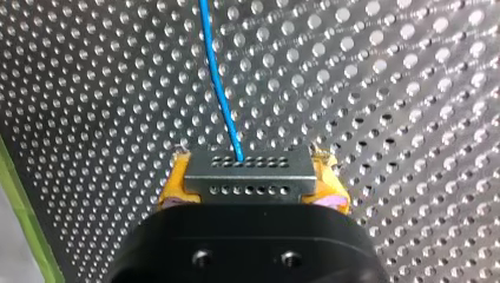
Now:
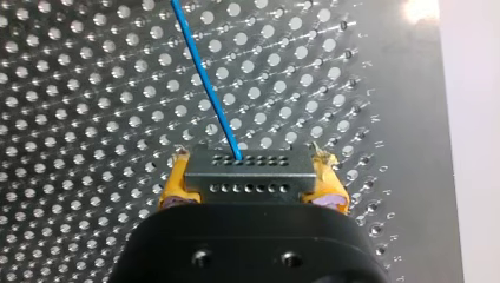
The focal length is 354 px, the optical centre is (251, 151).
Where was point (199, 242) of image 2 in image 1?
on the gripper
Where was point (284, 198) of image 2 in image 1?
moved
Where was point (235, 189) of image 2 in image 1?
moved
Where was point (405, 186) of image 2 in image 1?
out of view
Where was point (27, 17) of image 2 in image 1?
out of view
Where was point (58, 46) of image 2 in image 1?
out of view
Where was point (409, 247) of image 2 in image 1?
out of view
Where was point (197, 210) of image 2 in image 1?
on the gripper
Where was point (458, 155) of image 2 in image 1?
out of view
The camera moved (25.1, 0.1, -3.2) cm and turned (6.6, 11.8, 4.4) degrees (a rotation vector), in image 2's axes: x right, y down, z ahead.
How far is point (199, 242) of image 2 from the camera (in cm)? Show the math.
In image 1: it moves with the camera, so can't triangulate
Estimated depth ≈ 7.8 cm
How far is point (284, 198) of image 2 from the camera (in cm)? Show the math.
In image 1: it moved, so can't triangulate
Estimated depth ≈ 11.9 cm
